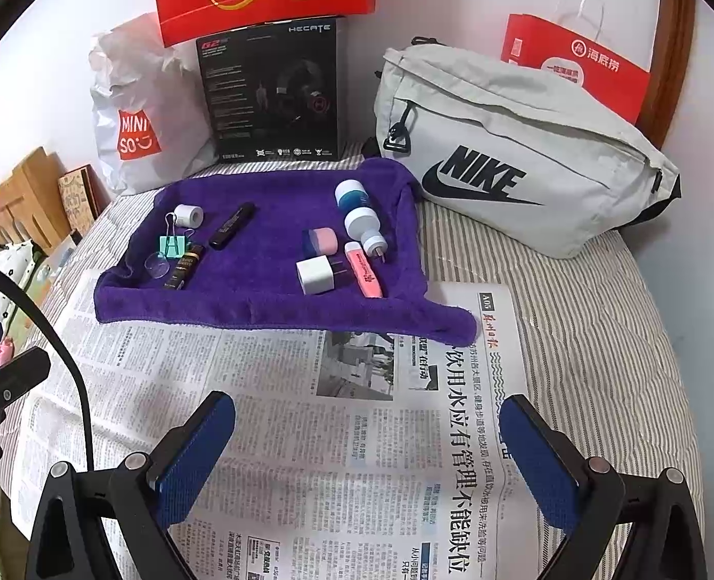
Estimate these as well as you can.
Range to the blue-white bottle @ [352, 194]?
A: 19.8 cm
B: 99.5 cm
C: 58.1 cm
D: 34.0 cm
D
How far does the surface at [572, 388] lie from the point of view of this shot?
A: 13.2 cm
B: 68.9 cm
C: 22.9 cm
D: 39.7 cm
C
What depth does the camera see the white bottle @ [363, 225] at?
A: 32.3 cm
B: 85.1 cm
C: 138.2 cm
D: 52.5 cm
A
